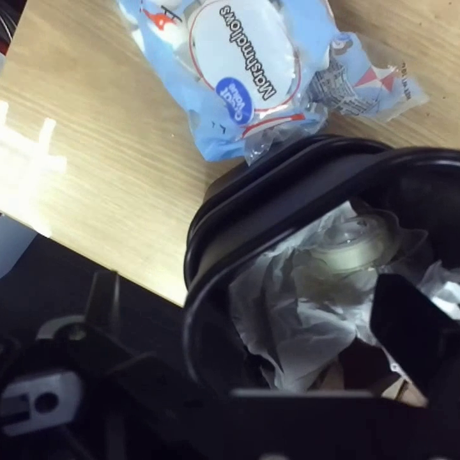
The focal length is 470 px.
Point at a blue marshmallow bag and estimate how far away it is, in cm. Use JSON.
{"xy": [256, 62], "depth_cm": 34.4}
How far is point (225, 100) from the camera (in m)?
0.357
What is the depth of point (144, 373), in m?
0.093
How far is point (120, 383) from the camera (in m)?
0.091
